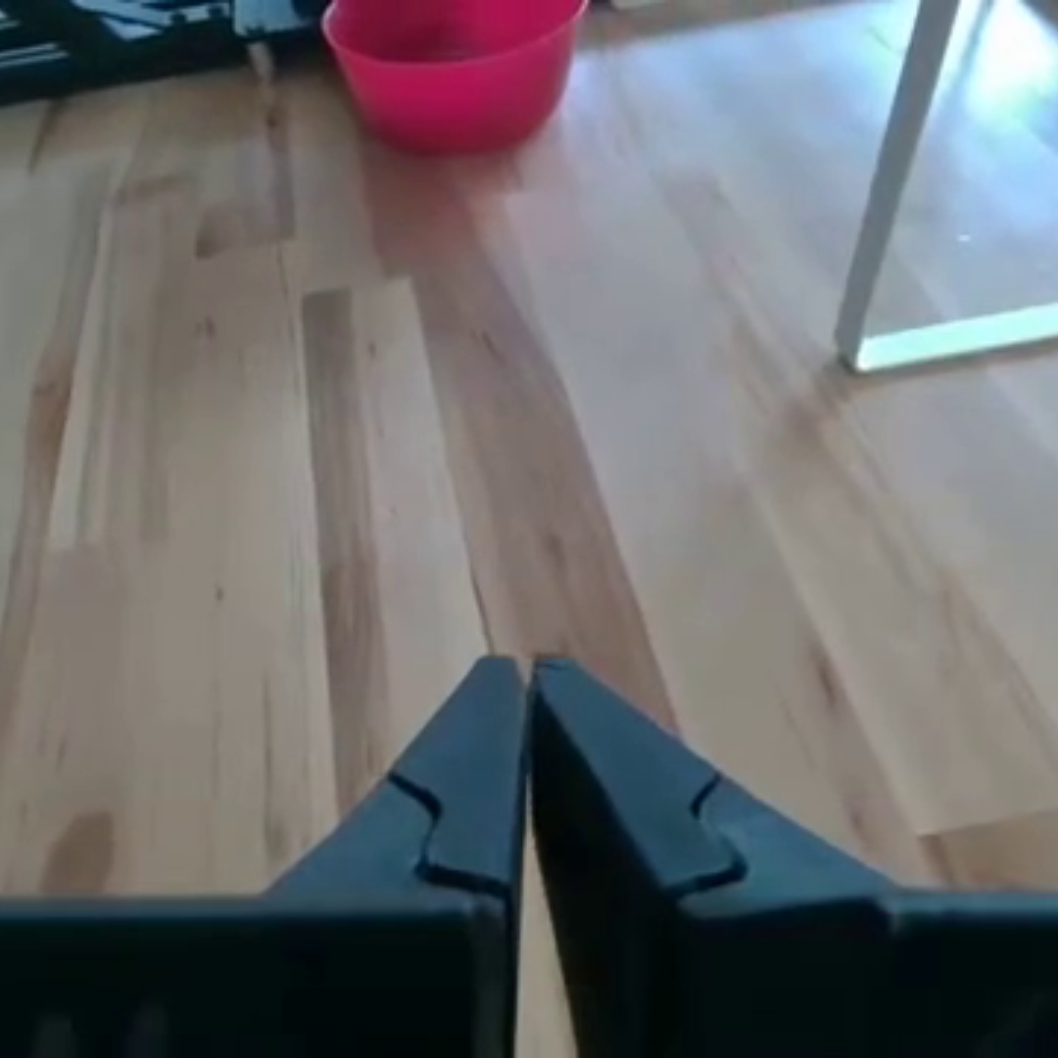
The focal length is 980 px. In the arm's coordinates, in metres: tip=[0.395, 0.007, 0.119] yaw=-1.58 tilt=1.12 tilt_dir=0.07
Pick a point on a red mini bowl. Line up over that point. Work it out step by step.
Red mini bowl: at (465, 113)
Spot straight below the gripper: (586, 1050)
Gap right in the image ≈ -0.016 m
Gap up in the image ≈ 0.357 m
Image right, in the arm's axes = (cos(yaw), sin(yaw)) = (cos(-1.58), sin(-1.58)) = (-0.009, -1.000)
Image up, in the arm's axes = (-sin(yaw), cos(yaw)) = (1.000, -0.009)
Move = gap right · image right + gap up · image up = -0.016 · (-0.009, -1.000) + 0.357 · (1.000, -0.009) = (0.357, 0.013) m
Target = tip + move = (0.395, 0.007) + (0.357, 0.013) = (0.752, 0.020) m
Length of the move = √(0.357² + 0.013²) = 0.357 m
Lined up before the move (within 0.02 m)? 0.357 ≥ 0.02, so no
